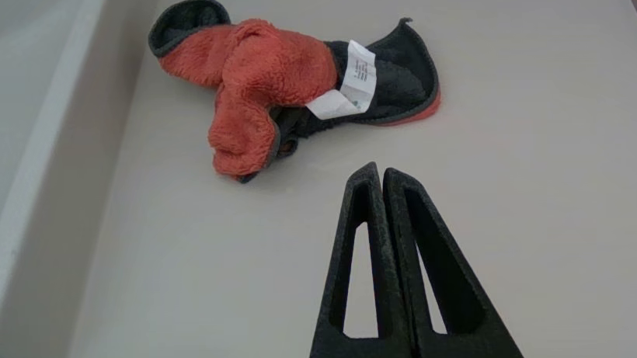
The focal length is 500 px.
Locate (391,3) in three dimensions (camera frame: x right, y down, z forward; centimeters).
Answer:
(5.5, -13.1, 37.7)

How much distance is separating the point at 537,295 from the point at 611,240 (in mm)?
58

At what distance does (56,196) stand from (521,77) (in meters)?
0.296

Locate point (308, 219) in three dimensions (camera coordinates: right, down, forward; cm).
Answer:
(-0.5, 2.4, 29.5)

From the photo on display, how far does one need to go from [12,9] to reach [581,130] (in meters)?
0.447

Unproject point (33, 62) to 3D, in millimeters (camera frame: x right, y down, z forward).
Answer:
(-232, -95, 426)

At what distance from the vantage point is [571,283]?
26.3 cm

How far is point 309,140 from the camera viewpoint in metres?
0.324

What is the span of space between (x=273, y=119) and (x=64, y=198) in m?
0.119

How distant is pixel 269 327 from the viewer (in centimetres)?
26.3

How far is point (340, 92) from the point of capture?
30.5 centimetres

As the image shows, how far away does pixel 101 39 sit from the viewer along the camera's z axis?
0.317 metres

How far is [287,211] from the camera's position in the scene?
299mm

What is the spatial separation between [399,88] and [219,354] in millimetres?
191

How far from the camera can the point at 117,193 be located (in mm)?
314

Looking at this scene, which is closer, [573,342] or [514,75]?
[573,342]

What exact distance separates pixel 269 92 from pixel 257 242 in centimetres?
8.5

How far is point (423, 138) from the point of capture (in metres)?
0.319

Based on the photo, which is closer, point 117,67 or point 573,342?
point 573,342

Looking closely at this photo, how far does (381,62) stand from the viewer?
0.324m
